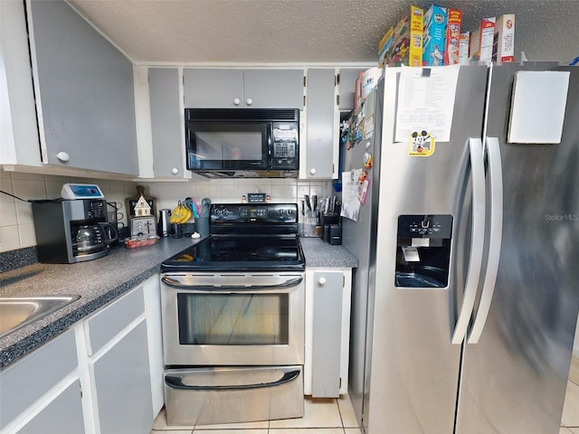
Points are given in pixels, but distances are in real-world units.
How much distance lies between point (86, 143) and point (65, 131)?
11cm

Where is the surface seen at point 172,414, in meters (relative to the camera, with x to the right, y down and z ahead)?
(-0.63, 1.06, 1.17)

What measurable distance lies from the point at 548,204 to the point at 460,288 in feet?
1.55

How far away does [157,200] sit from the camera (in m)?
1.84

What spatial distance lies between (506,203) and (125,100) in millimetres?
2026

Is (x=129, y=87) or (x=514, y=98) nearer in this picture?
(x=514, y=98)

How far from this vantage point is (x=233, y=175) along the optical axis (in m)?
1.73

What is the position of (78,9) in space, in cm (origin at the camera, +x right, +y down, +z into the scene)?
(-98, -97, 102)

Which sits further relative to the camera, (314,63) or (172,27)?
(314,63)

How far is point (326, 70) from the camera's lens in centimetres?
143

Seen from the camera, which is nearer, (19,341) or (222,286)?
(19,341)

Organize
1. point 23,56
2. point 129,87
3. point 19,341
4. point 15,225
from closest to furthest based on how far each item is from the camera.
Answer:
point 19,341 < point 23,56 < point 15,225 < point 129,87

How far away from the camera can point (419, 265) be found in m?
1.01

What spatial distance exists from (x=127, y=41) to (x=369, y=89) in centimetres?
138

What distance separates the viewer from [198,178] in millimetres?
1739

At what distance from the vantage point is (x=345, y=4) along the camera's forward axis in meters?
1.02

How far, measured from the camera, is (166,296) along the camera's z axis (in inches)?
44.8

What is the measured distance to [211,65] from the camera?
144cm

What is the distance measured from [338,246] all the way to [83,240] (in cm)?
145

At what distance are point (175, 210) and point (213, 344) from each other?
1.06 meters

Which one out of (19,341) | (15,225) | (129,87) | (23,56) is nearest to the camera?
(19,341)

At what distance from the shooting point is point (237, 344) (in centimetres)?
116

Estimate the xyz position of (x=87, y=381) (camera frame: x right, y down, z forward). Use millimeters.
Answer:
(-701, 569, 760)
